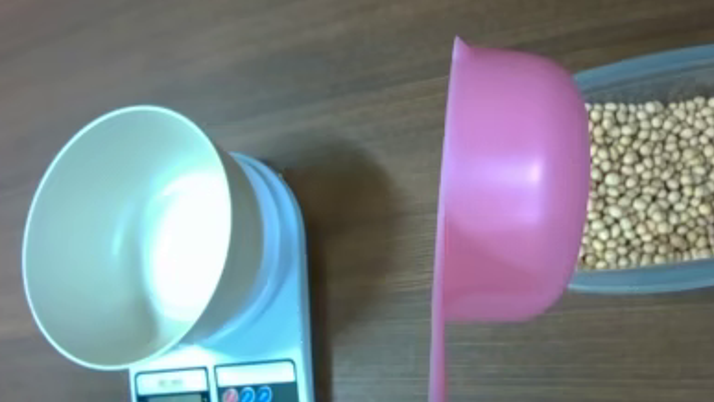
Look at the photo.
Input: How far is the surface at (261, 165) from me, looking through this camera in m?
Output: 0.458 metres
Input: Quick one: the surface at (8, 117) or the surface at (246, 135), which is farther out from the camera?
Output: the surface at (8, 117)
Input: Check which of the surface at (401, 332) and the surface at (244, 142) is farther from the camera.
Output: the surface at (244, 142)
